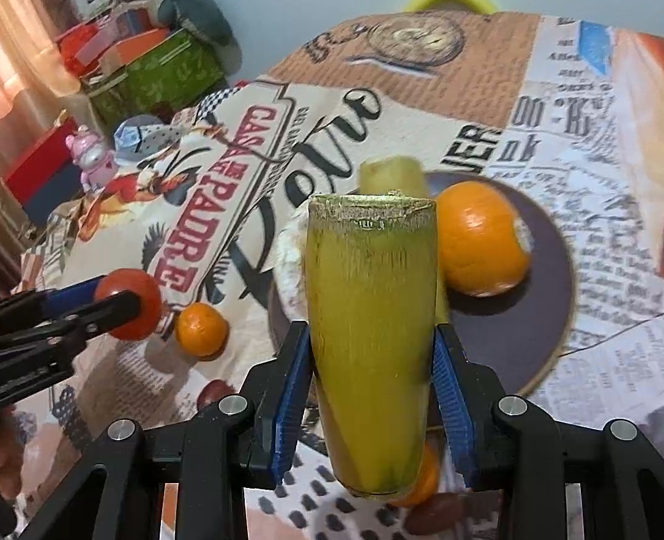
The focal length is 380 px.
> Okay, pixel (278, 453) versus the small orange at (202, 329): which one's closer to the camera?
pixel (278, 453)
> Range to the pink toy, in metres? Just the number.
0.770
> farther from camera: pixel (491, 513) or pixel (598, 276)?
pixel (598, 276)
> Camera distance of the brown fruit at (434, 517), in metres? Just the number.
0.145
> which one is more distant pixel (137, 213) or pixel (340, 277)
pixel (137, 213)
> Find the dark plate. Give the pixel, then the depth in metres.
(538, 326), 0.185 m
